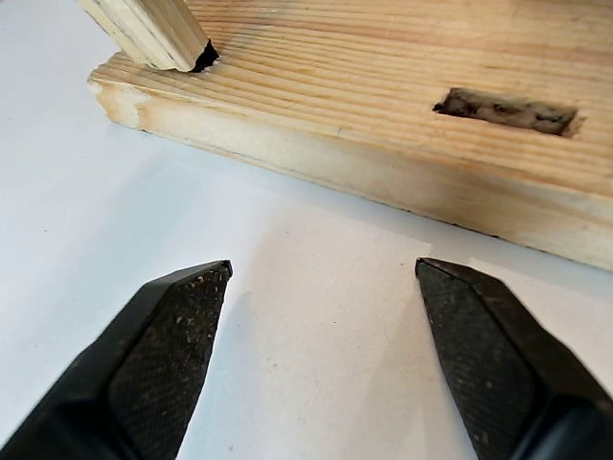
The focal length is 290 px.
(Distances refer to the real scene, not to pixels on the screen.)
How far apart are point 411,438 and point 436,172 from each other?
0.08 m

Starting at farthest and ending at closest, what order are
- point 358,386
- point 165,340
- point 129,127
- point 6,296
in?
point 129,127, point 6,296, point 358,386, point 165,340

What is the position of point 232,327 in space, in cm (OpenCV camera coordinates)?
(-3.0, 2.9, 10.5)

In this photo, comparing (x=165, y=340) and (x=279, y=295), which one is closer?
(x=165, y=340)

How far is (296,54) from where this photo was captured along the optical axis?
5.28 inches

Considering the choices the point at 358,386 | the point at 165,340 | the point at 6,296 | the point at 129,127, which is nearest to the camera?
the point at 165,340

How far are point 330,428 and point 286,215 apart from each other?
0.08 m

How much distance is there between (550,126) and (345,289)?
0.08 meters

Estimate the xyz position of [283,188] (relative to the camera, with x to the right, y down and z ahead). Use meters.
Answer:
(-0.015, -0.028, 0.134)

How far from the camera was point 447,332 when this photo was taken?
0.248 ft

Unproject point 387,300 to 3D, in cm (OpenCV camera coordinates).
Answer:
(2.5, 1.8, 10.0)

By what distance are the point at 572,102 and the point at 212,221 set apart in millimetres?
139

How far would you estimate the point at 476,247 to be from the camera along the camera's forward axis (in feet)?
0.34

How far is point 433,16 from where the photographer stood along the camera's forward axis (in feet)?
0.42

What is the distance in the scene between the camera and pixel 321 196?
0.419 ft

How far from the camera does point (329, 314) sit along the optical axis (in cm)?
10.1

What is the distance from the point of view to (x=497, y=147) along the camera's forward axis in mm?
87

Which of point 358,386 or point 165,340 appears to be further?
point 358,386

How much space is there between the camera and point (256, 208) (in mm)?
131

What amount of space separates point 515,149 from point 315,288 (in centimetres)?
7.7

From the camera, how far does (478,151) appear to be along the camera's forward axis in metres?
0.09

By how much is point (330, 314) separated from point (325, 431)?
0.03 m
